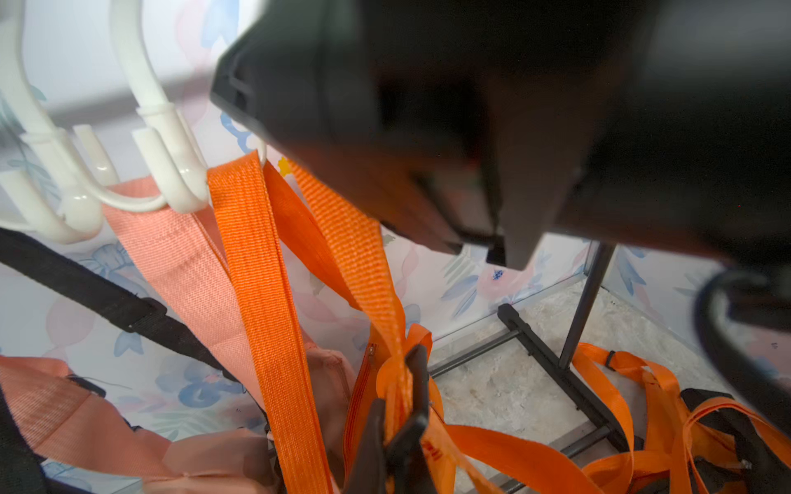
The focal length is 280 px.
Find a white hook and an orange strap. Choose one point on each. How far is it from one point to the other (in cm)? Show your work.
White hook: at (67, 229), depth ~ 13.2 cm
Orange strap: at (237, 186), depth ~ 14.3 cm
Offset across the image ~ 7.9 cm
Depth offset = 14.3 - 13.2 = 1.1 cm
Total distance = sqrt(offset across the image**2 + depth offset**2) = sqrt(7.9**2 + 1.1**2) = 8.0 cm
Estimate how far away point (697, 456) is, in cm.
34.1
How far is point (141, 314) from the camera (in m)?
0.204
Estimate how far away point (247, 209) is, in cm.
14.5
